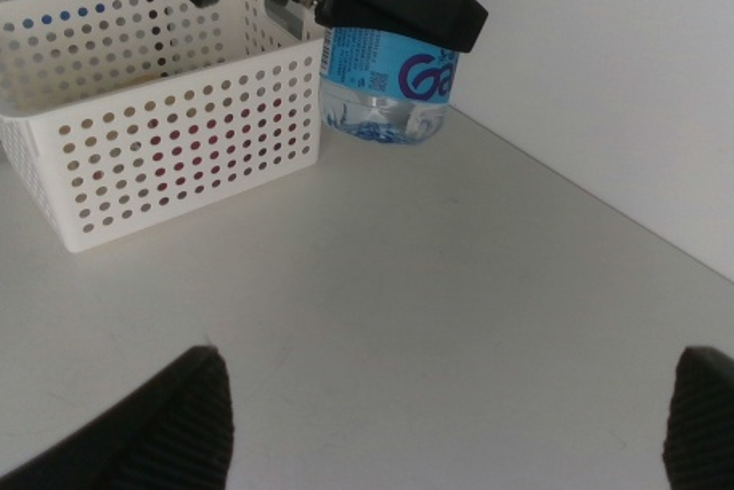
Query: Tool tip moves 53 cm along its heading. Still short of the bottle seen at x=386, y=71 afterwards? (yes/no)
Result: No.
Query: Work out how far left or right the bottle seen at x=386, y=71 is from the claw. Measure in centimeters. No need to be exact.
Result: left 2
